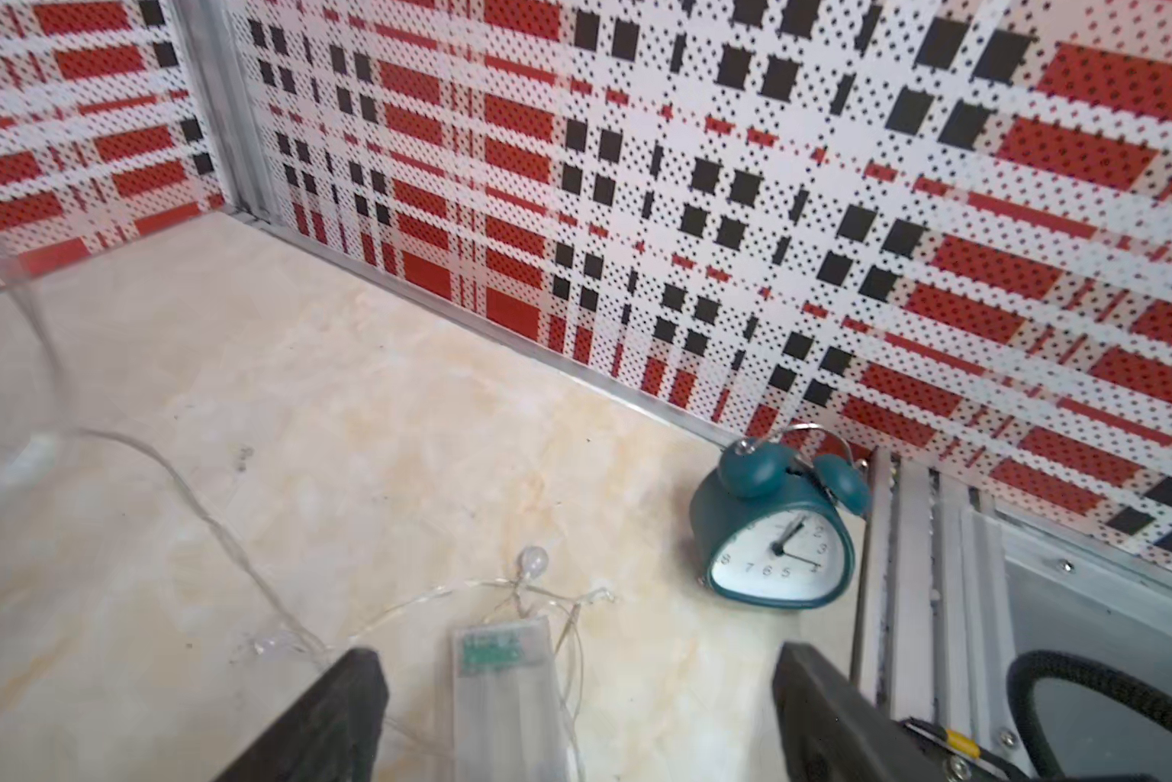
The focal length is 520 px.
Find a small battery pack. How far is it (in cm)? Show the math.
Location: (509, 719)
Opposite edges: (453, 727), (560, 715)
Span in the image = √((560 − 453)² + (727 − 715)²) = 108 px
Real span ≈ 5.4 cm
Depth = focal length × real span ÷ span in the image = 520 × 5.4 ÷ 108 = 26.0 cm
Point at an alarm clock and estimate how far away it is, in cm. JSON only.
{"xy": [774, 541], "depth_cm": 28.9}
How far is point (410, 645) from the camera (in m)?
0.282
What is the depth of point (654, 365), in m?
0.501
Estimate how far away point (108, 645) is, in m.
0.264
